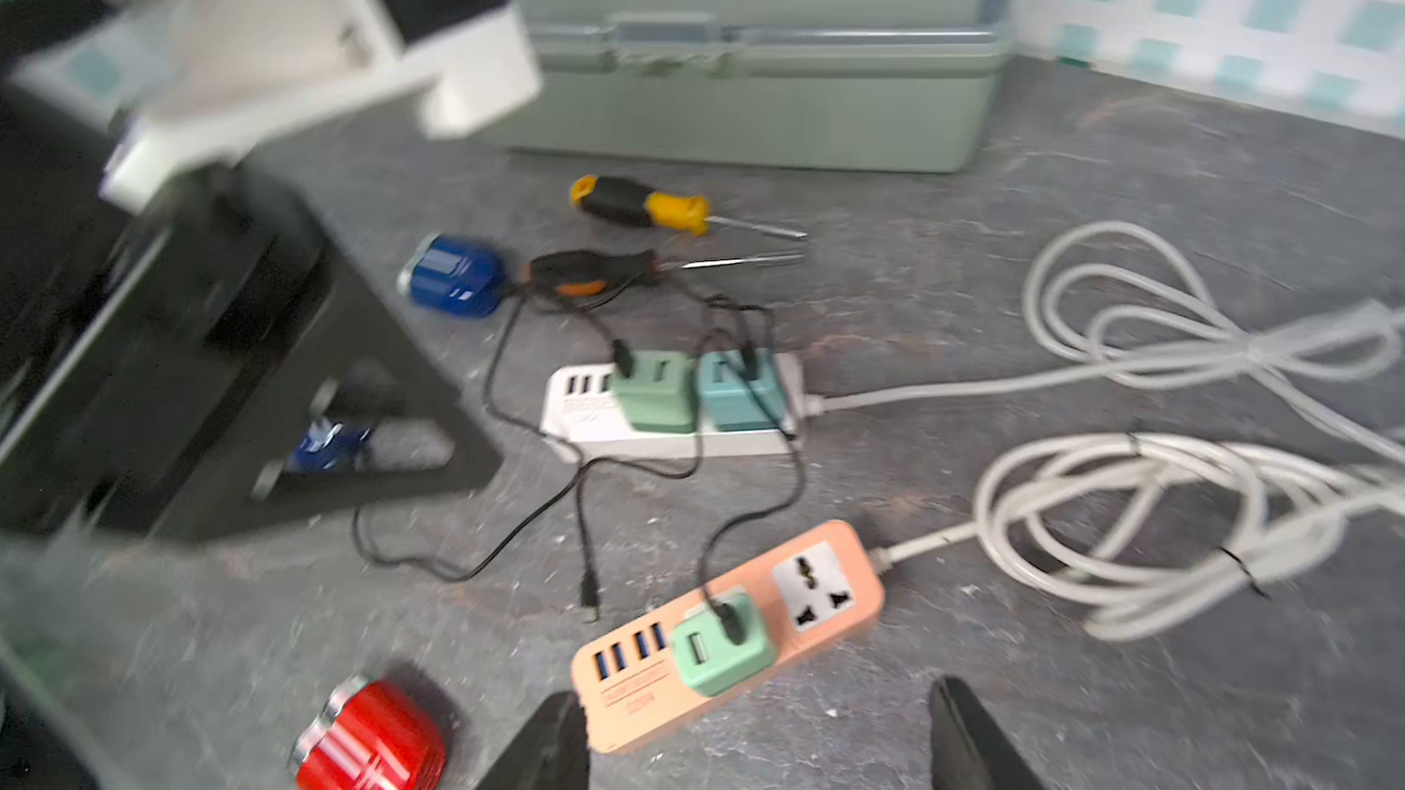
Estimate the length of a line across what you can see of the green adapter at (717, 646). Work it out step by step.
True size ~ 4.1 cm
Edges: (678, 667), (764, 622)
Size in pixels = sqrt((764 - 678)**2 + (667 - 622)**2) = 97 px
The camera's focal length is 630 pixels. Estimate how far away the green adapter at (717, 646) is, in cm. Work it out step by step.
Distance from the camera = focal length * true size / size in pixels = 630 * 4.1 / 97 = 26.6 cm
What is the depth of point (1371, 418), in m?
0.35
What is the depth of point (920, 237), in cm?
45.1
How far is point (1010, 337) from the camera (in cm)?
40.5
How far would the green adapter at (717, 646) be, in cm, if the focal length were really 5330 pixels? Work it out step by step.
Distance from the camera = focal length * true size / size in pixels = 5330 * 4.1 / 97 = 225.3 cm
